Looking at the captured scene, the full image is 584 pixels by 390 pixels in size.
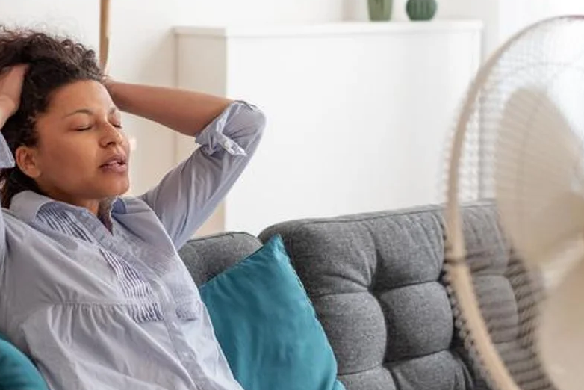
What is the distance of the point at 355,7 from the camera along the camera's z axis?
7.20 meters

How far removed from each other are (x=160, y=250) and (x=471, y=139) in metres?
1.44

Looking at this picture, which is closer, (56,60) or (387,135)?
(56,60)

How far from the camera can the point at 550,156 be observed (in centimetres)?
208

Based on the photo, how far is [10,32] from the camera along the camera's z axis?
355 centimetres

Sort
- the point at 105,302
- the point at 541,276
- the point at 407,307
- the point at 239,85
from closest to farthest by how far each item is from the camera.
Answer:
the point at 541,276 < the point at 105,302 < the point at 407,307 < the point at 239,85

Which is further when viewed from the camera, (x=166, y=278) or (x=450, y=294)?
(x=450, y=294)

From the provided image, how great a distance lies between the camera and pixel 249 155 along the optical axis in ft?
12.2

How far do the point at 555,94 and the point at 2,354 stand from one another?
1.10m

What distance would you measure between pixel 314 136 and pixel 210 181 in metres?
3.16

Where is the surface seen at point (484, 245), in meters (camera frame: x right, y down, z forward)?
(0.18, 0.05, 2.03)

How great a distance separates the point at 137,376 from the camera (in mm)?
3118

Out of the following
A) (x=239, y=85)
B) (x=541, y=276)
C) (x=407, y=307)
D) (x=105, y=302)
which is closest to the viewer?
(x=541, y=276)

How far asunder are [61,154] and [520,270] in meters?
1.42

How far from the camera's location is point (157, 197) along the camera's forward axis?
3594 millimetres

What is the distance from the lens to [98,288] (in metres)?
3.16

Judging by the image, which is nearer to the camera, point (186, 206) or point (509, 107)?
point (509, 107)

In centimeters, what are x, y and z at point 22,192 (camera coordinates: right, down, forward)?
(-41, 0, 335)

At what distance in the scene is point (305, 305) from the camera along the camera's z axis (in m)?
3.66

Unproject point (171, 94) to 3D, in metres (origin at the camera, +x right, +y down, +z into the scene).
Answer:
(-0.20, -0.17, 3.72)

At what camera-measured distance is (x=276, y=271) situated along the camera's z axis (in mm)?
3646

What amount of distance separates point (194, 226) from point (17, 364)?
0.70 metres

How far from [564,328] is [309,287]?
1.84 meters
